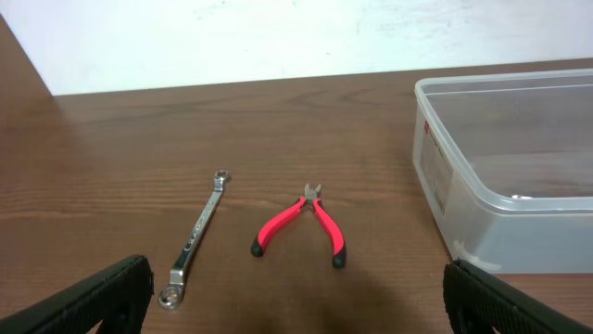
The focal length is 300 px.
<question>I need the depth offset of the point at (174, 269) relative to the point at (468, 289), please.</question>
<answer>7.3 inches</answer>
<question>If I'm looking through this camera, how far away is the point at (103, 35)?</question>
<answer>21.7 inches</answer>
<question>the depth at the point at (430, 242)?</question>
<answer>11.2 inches</answer>
<question>Which is farther away in this picture, the point at (549, 227) or the point at (117, 296)?</question>
<answer>The point at (549, 227)</answer>
